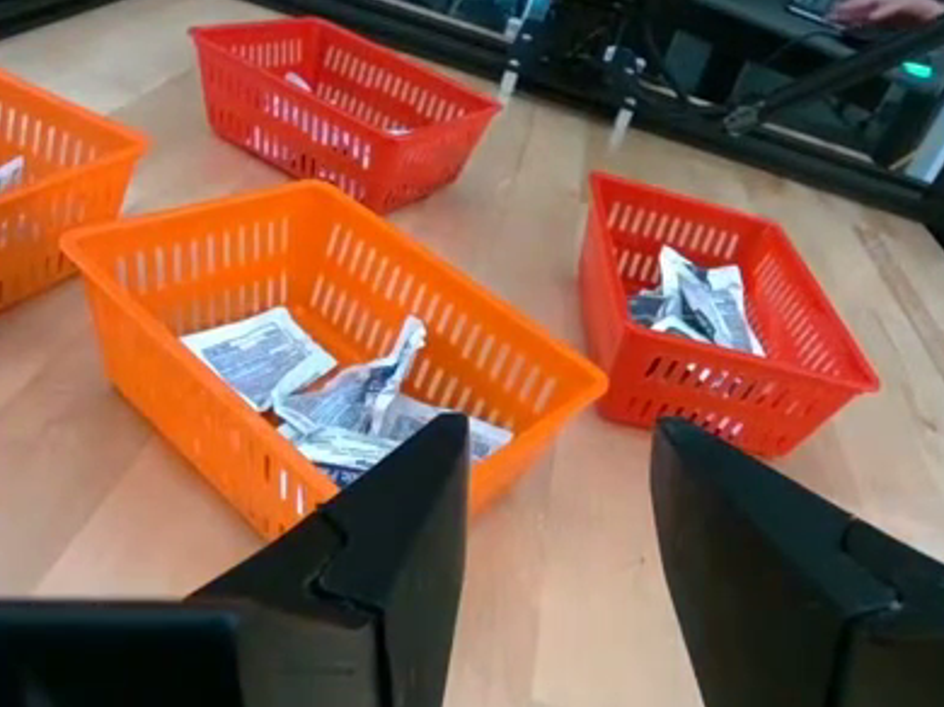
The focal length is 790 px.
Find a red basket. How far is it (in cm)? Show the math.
Location: (366, 136)
Edges: (197, 49), (463, 166)
Apparent size = sqrt((463 - 197)**2 + (166 - 49)**2) = 291 px
Actual size ~ 16.5 cm
Distance from the camera = focal length * actual size / apparent size = 790 * 16.5 / 291 = 44.8 cm
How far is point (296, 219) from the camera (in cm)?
32.2
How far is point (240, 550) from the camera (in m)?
0.244
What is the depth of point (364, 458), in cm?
27.0
